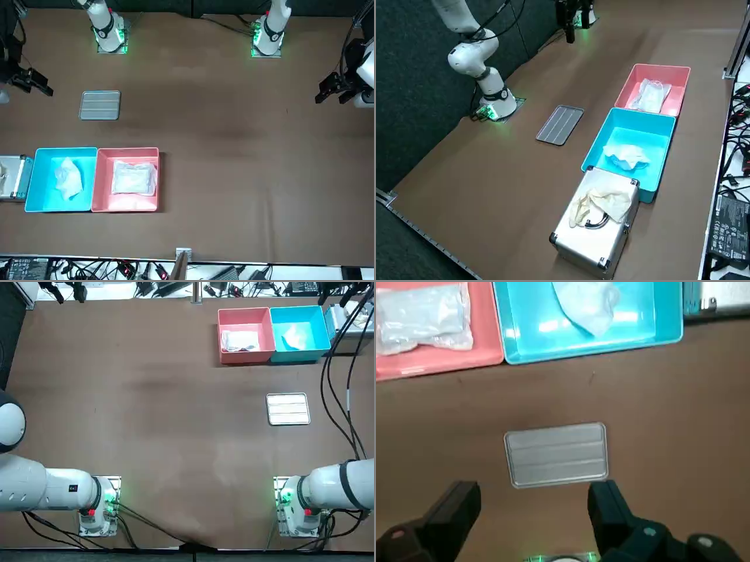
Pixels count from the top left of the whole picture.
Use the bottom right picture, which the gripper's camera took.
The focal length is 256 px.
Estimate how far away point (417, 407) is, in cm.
58.9
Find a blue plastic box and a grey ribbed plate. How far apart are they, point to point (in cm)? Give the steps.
Blue plastic box: at (661, 338), depth ~ 50.8 cm
Grey ribbed plate: at (556, 453), depth ~ 60.8 cm
Difference across the image ~ 32.5 cm
Depth difference = 60.8 - 50.8 = 10.0 cm
Distance = sqrt(difference across the image**2 + depth difference**2) = sqrt(32.5**2 + 10.0**2) = 34.0 cm
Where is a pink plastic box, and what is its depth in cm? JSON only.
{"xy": [425, 372], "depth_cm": 48.9}
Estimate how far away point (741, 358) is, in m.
0.55
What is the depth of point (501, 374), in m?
0.57
